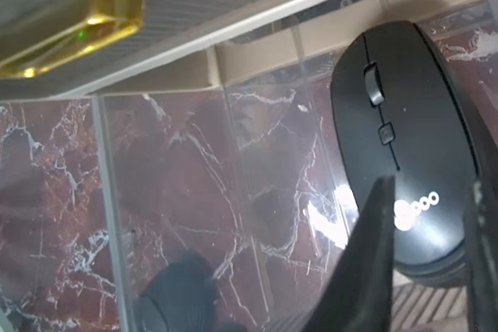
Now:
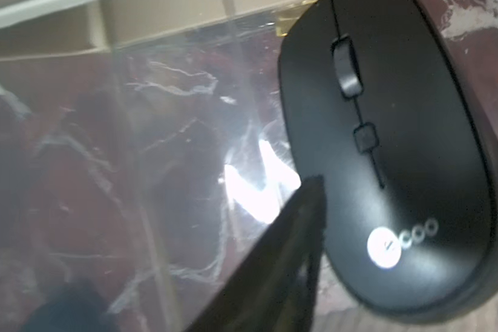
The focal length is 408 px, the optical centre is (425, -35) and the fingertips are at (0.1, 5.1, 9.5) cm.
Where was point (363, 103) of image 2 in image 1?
[385, 108]
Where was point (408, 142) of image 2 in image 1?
[416, 137]
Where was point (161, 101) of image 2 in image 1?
[254, 110]
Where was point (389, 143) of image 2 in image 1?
[402, 137]
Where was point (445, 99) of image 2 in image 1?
[443, 107]
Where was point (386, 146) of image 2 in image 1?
[400, 139]
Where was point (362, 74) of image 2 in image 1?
[384, 88]
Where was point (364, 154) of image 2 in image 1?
[385, 145]
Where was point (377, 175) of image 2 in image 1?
[394, 160]
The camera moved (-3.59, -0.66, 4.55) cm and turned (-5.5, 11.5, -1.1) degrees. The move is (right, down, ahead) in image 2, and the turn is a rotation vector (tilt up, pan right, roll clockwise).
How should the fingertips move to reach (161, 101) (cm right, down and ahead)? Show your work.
In image 1: (254, 110)
Lens distortion: small, but non-square pixels can throw off triangulation
Estimated depth ~ 26.1 cm
Right of the camera ~ -16.9 cm
Down from the camera ~ 8.2 cm
Offset = (right, down, depth) - fingertips = (-16.9, 8.2, 26.1) - (0.1, 5.1, 9.5) = (-17.0, 3.1, 16.6) cm
Would the fingertips close on that exact spot? no
